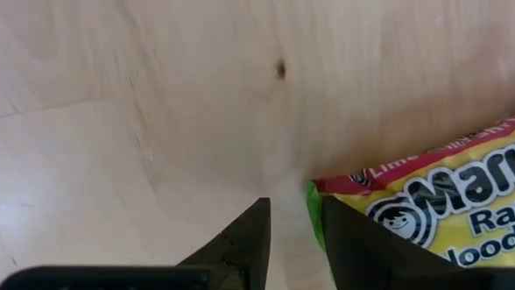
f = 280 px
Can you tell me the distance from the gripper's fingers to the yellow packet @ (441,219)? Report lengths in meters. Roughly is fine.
0.05 meters
